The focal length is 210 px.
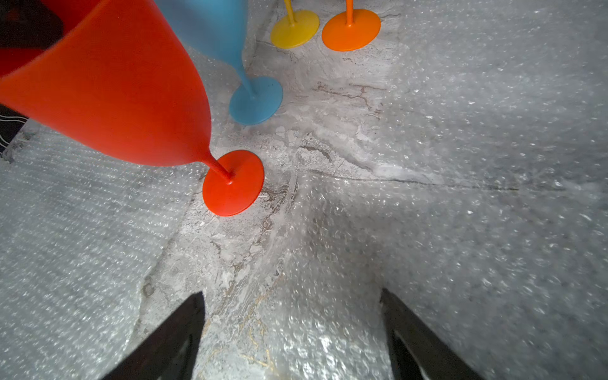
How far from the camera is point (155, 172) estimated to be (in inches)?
10.84

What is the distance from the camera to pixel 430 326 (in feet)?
0.486

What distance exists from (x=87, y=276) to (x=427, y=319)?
34.0cm

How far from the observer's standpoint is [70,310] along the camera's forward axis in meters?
0.228

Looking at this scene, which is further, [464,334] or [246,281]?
[246,281]

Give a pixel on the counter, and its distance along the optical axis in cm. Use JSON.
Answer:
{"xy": [328, 108], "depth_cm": 24.6}

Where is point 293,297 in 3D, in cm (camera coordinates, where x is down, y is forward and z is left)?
(8.5, 17.7, 0.3)

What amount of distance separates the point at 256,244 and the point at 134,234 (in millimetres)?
155

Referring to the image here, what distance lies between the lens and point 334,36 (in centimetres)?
28.5

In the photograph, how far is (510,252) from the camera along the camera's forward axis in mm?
153

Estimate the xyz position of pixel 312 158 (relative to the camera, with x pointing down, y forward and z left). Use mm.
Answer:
(-28, 225, -16)

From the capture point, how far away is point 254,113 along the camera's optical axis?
271 mm

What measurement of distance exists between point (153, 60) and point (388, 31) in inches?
11.13

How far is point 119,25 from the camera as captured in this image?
0.081 m

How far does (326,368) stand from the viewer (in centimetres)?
15.4

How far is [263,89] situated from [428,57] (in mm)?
198

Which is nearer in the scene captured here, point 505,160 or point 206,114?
point 206,114
